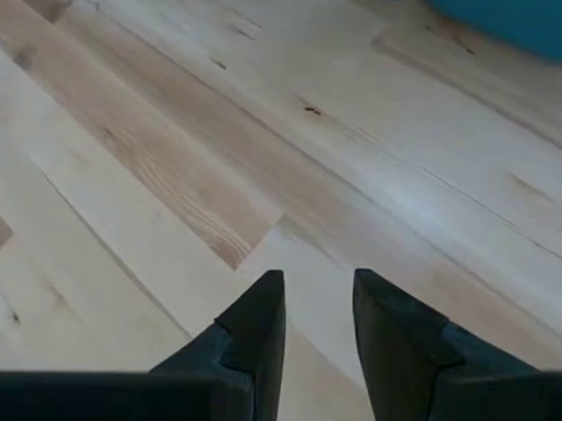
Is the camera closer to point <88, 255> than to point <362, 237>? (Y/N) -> N
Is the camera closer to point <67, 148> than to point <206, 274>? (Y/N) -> N
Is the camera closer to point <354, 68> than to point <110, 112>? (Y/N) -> Y
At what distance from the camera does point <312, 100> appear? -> 25.2 cm
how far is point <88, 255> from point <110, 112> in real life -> 10.3 cm
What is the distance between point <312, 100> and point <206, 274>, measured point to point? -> 12.2 cm
